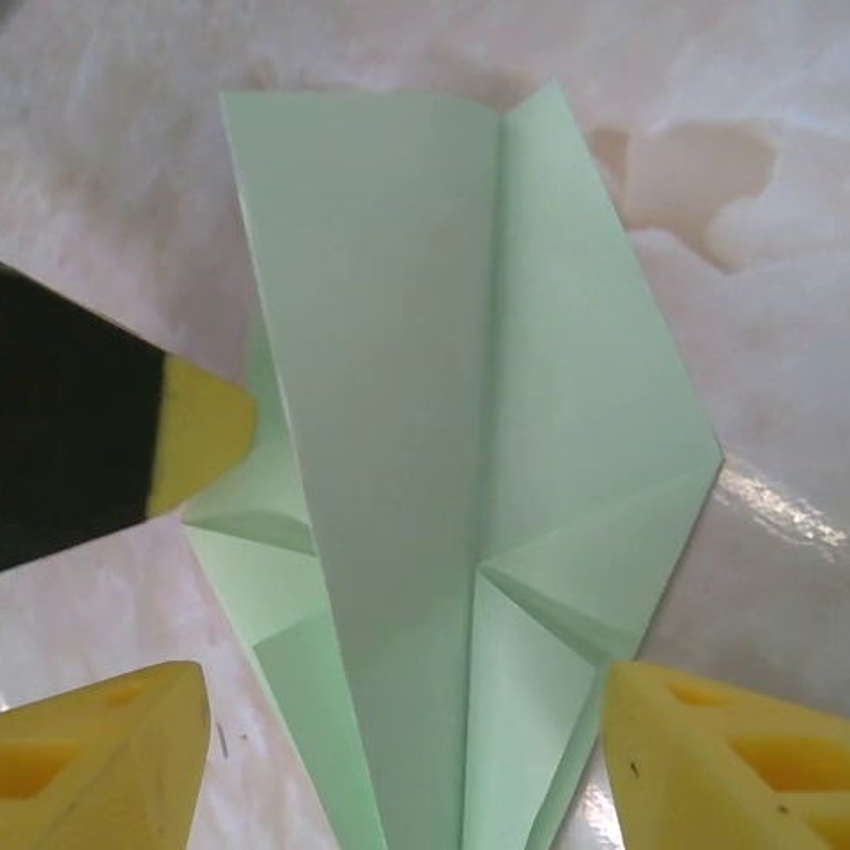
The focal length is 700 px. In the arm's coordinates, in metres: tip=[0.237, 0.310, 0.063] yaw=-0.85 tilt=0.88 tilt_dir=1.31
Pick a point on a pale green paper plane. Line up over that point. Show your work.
Pale green paper plane: at (447, 532)
Where the gripper would land: (558, 666)
Gap right in the picture ~ -0.019 m
Gap up in the picture ~ 0.027 m
Picture right, in the arm's axes = (cos(yaw), sin(yaw)) = (cos(-0.85), sin(-0.85)) = (0.660, -0.751)
Picture up, in the arm's axes = (-sin(yaw), cos(yaw)) = (0.751, 0.660)
Move = gap right * picture right + gap up * picture up = -0.019 * (0.660, -0.751) + 0.027 * (0.751, 0.660) = (0.008, 0.032) m
New position = tip + move = (0.237, 0.310) + (0.008, 0.032) = (0.245, 0.342) m
Length of the move = sqrt(0.008**2 + 0.032**2) = 0.033 m
Lined up before the move (within 0.02 m)? 0.033 >= 0.02, so no
